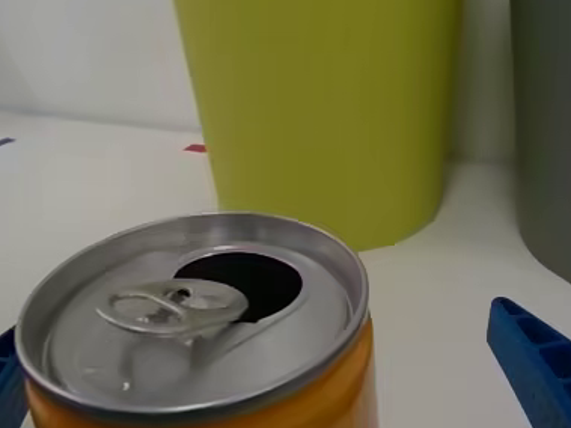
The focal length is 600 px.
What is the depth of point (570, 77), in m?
0.273
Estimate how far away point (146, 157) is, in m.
0.568
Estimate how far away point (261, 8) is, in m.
0.309
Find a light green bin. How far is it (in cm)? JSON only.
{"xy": [320, 20], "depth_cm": 30.5}
